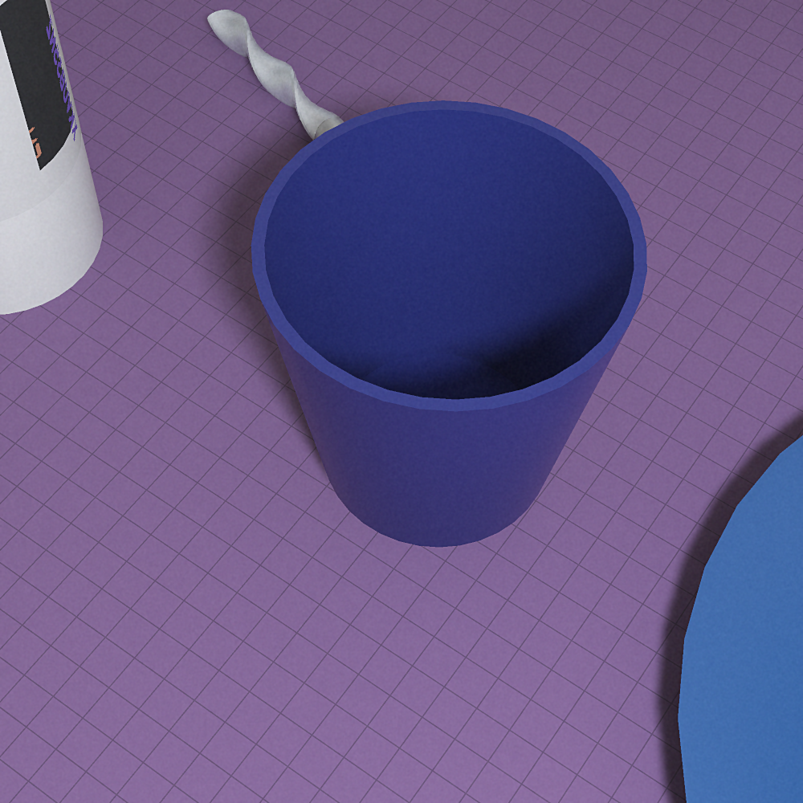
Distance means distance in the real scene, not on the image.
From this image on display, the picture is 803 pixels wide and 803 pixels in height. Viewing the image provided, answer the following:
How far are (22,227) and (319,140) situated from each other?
10.1 centimetres

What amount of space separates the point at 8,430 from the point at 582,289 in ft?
0.540

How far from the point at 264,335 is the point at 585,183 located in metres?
0.118

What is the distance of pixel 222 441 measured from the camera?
1.348ft

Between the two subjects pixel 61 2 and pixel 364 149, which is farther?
pixel 61 2

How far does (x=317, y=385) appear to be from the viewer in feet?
1.074

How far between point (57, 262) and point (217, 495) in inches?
3.39

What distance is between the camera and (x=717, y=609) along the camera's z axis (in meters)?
0.363

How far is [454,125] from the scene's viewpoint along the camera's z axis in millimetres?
363

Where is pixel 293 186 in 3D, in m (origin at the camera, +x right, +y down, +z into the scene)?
(-0.026, -0.051, 0.350)

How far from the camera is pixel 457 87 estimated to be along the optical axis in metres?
0.486

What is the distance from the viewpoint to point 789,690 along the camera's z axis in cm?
36.1

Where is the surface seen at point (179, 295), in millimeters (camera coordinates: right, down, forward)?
(-66, -32, 438)

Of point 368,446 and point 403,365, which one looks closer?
point 368,446

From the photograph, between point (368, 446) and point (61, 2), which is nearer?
point (368, 446)

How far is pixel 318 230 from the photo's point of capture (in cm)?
36.7

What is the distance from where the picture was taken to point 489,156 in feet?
1.208
